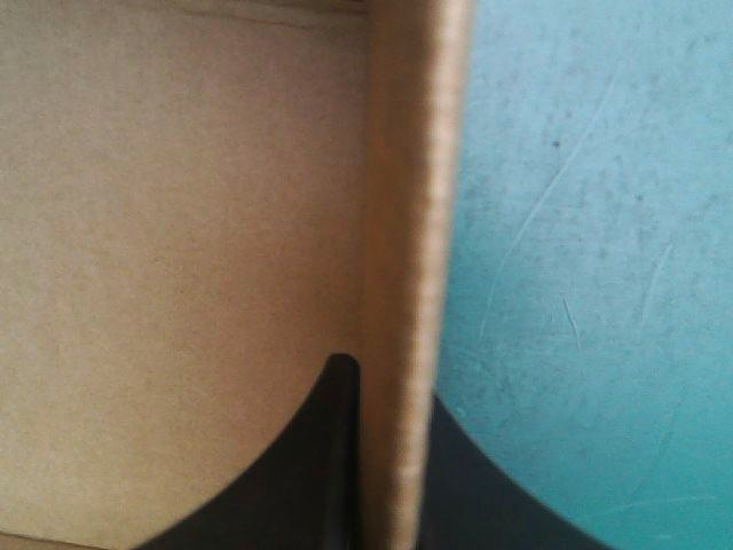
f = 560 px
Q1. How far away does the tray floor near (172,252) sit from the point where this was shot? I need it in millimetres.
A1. ~179 millimetres

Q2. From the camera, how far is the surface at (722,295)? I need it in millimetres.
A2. ~183 millimetres

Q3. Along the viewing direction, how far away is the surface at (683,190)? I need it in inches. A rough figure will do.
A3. ~7 inches

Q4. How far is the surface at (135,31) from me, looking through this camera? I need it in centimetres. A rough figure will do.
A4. ~17 centimetres

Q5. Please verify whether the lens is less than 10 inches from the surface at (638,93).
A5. yep

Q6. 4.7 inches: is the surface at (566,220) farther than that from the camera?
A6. yep

